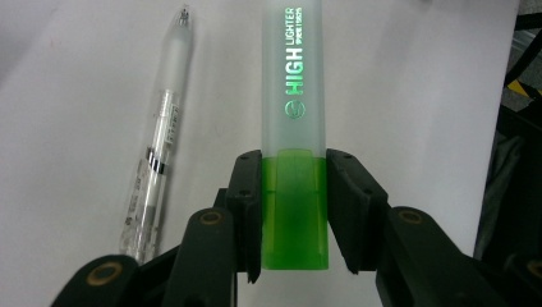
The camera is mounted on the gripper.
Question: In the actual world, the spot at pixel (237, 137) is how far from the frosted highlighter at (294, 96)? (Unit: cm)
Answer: 7.2

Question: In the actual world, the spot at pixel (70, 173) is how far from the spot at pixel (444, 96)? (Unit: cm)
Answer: 22.3

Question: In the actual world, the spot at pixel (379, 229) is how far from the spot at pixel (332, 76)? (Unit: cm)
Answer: 11.9

